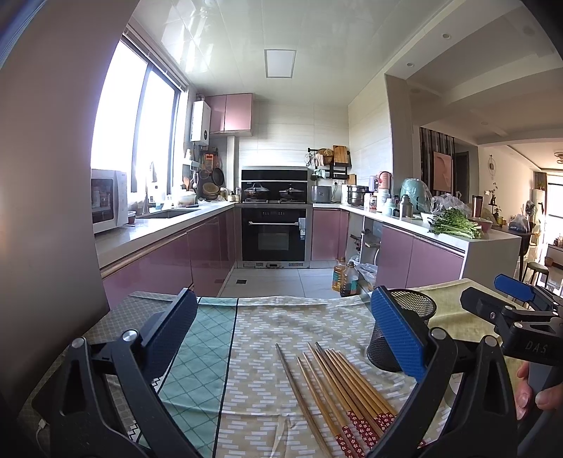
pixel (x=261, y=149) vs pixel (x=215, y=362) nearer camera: pixel (x=215, y=362)
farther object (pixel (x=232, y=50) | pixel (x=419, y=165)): pixel (x=419, y=165)
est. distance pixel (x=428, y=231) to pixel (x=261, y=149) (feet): 8.3
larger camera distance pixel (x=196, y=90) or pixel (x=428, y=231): pixel (x=196, y=90)
